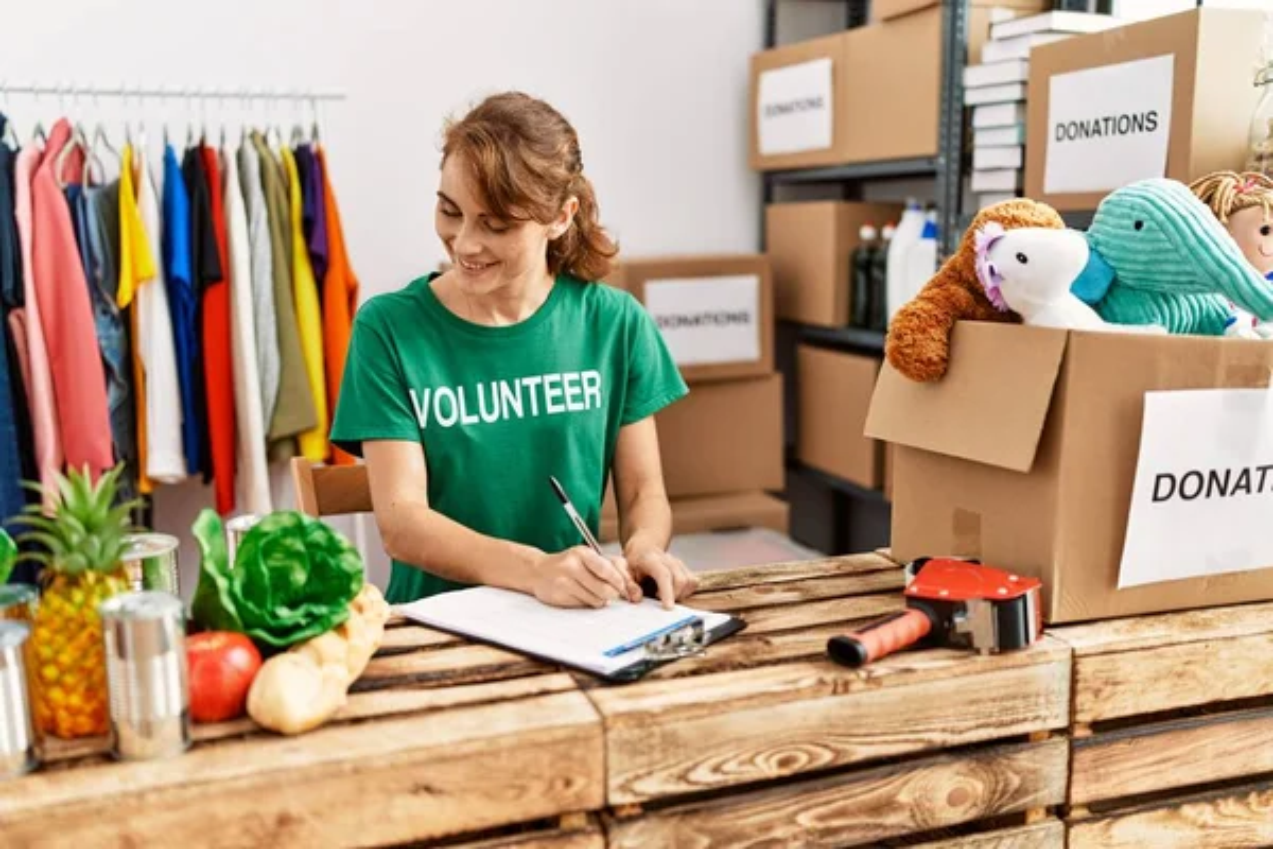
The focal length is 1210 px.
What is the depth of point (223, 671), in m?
1.011
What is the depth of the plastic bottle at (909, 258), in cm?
294.5
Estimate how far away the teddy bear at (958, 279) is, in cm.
130.3
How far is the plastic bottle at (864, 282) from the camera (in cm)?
323.4
